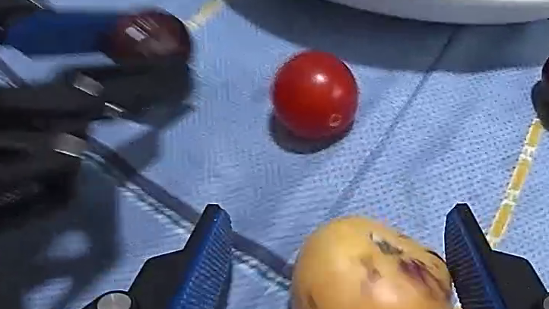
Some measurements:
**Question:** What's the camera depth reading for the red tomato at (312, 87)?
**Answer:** It's roughly 153 millimeters from the lens.

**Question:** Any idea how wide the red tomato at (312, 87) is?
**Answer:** 29 millimeters or so.

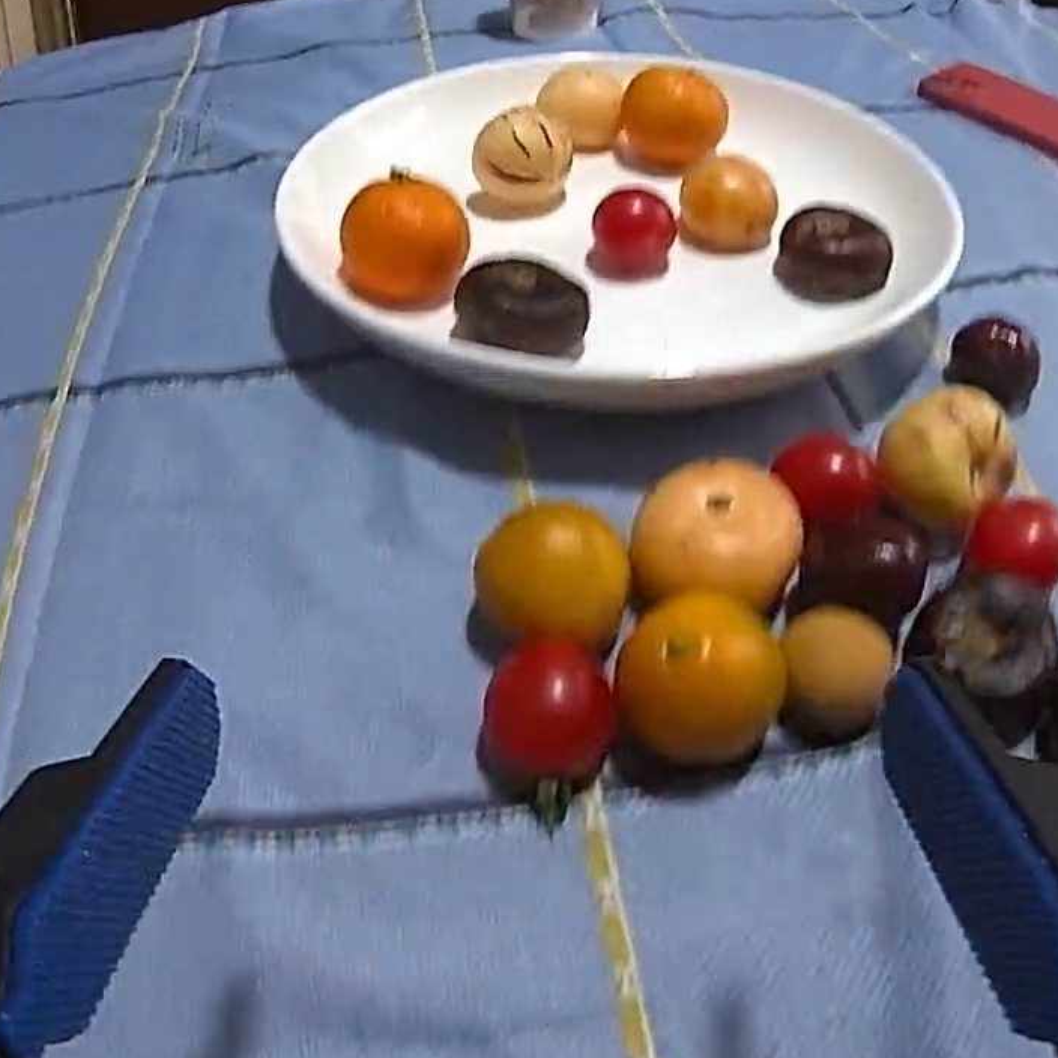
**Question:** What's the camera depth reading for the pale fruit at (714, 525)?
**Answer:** It's roughly 217 millimeters from the lens.

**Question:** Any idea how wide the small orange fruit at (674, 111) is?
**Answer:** 46 millimeters or so.

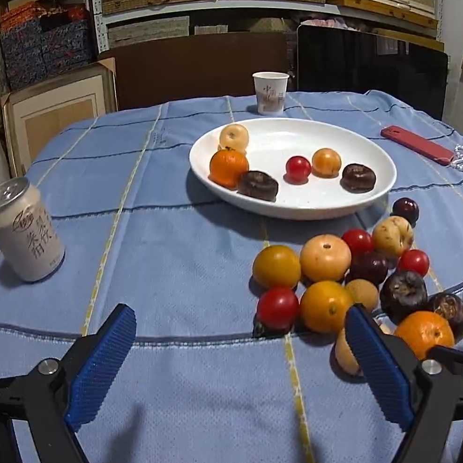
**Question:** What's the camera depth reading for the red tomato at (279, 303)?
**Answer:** It's roughly 189 millimeters from the lens.

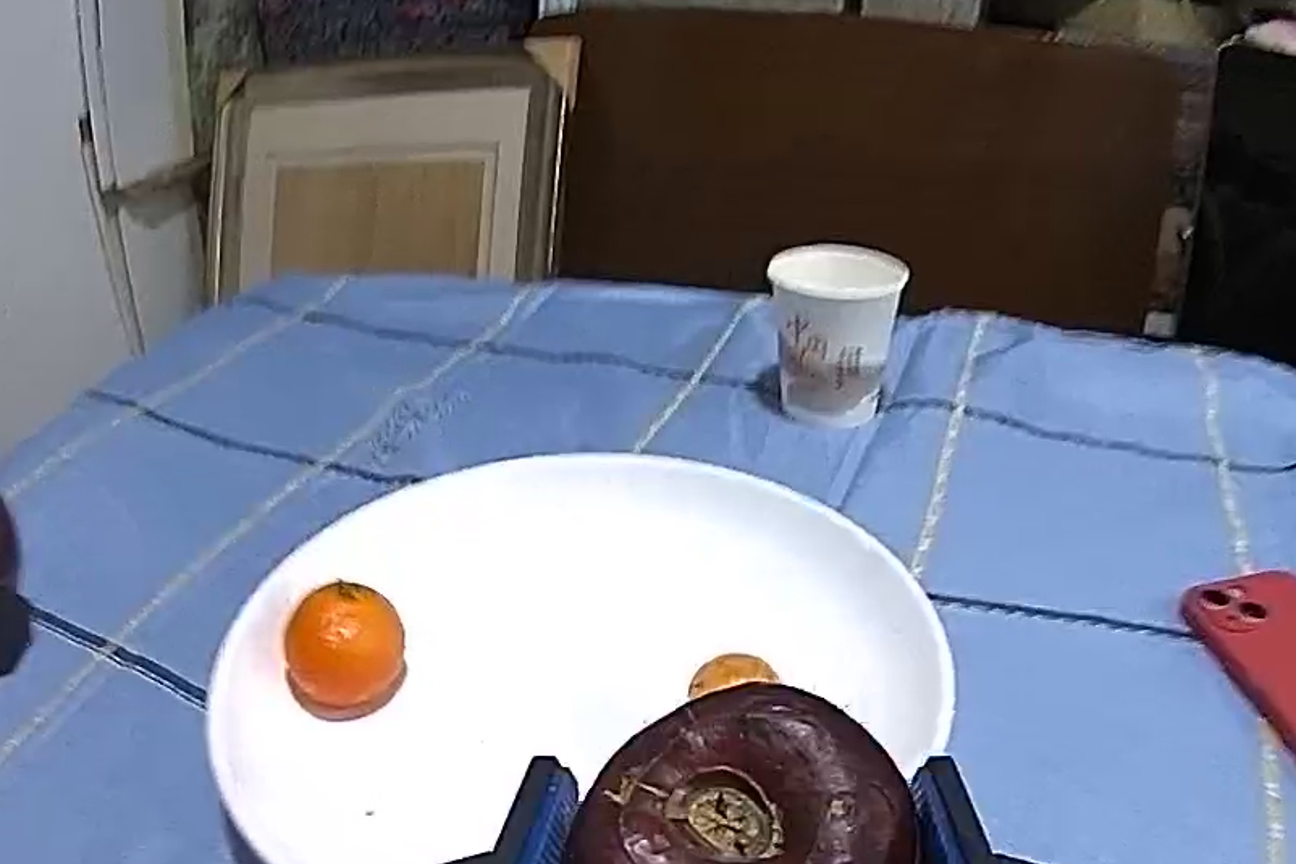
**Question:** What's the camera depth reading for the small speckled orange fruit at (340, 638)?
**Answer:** It's roughly 323 millimeters from the lens.

